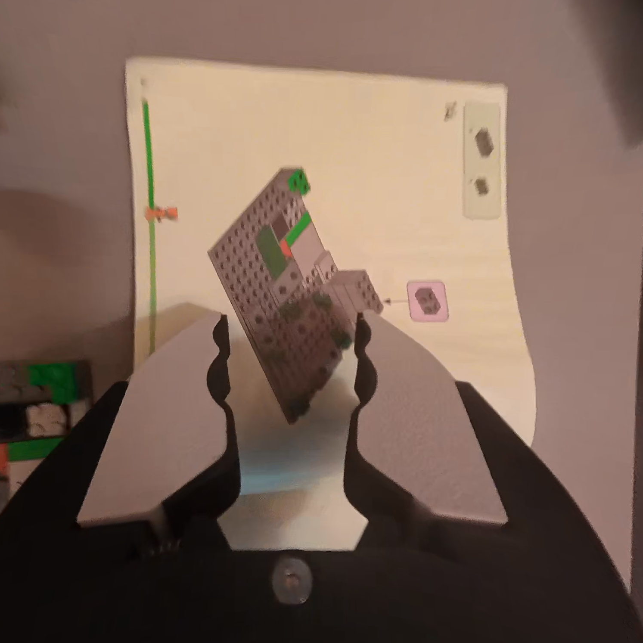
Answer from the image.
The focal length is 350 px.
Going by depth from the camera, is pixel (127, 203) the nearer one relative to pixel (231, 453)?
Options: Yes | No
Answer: No
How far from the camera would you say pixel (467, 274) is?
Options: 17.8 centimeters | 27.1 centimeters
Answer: 17.8 centimeters
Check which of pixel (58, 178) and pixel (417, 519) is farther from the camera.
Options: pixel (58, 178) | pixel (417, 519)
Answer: pixel (58, 178)
